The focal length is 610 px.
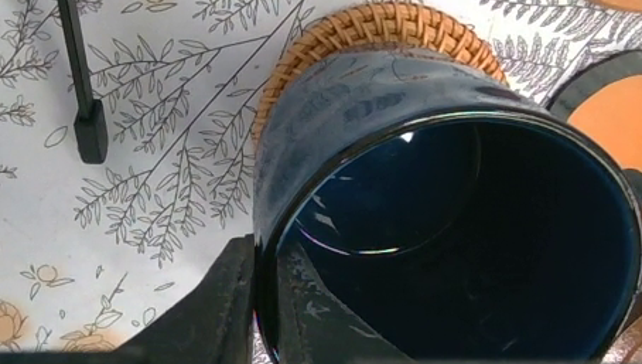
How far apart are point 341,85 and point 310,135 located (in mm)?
22

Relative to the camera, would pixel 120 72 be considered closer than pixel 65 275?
Yes

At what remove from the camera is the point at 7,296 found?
0.235 metres

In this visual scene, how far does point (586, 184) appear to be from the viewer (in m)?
0.150

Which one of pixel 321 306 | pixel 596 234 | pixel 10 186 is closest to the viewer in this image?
pixel 321 306

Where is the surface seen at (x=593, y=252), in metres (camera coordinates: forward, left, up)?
(0.156, -0.067, -0.017)

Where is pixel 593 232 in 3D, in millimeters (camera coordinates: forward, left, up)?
(155, -67, -12)

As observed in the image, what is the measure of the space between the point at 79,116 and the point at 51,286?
0.256ft

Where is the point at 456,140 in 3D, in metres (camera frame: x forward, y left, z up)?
(0.201, -0.043, 0.013)

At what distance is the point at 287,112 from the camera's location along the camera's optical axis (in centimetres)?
17.0

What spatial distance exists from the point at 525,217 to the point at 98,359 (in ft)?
0.537

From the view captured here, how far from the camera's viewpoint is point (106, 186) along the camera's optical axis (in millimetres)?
226

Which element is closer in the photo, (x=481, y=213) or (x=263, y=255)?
(x=263, y=255)

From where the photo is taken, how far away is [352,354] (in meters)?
0.080

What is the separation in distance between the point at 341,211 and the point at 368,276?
2.3 cm

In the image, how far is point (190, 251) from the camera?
0.239 m

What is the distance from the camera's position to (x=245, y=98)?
8.77 inches

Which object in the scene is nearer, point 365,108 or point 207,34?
point 365,108

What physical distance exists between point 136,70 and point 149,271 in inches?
3.15

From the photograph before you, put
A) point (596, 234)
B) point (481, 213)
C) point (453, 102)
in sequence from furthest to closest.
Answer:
point (481, 213) > point (596, 234) > point (453, 102)

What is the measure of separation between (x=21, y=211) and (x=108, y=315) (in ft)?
0.178

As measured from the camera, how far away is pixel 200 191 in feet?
0.761

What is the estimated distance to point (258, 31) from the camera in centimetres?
21.6
